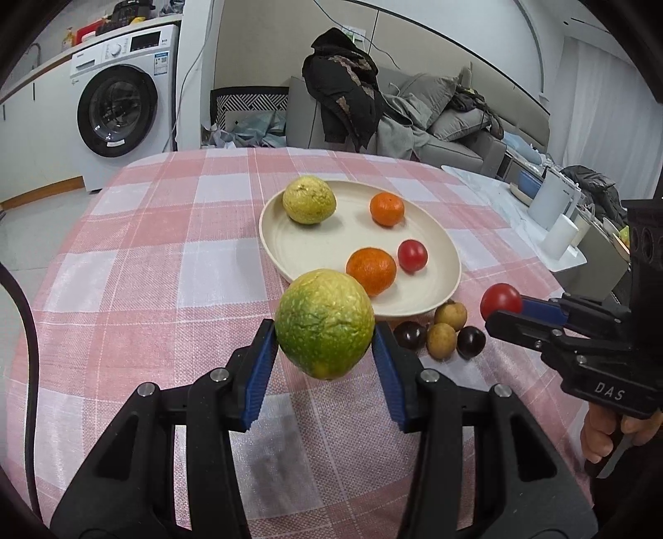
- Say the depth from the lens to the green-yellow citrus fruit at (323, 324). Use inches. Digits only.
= 3.8
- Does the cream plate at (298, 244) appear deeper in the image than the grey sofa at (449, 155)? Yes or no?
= no
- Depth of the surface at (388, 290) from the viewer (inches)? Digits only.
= 8.4
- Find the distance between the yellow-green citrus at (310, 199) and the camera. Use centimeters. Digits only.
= 23.2
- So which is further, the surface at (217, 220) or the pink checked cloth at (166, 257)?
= surface at (217, 220)
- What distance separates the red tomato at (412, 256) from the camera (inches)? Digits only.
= 8.7
